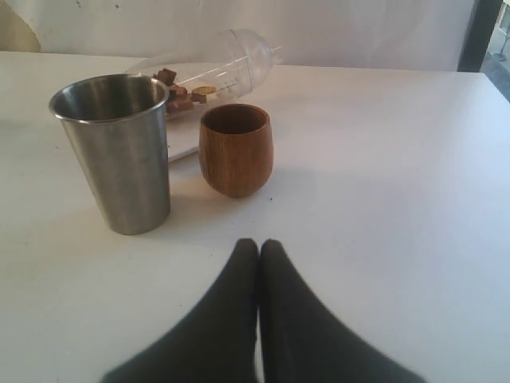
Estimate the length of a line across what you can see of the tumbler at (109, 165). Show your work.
True span: about 13.4 cm
Edge pixels: (108, 75), (111, 229)
Span in pixels = sqrt((111 - 108)^2 + (229 - 75)^2) = 154 px
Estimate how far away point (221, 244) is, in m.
0.343
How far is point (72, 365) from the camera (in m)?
0.256
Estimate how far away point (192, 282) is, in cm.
30.9
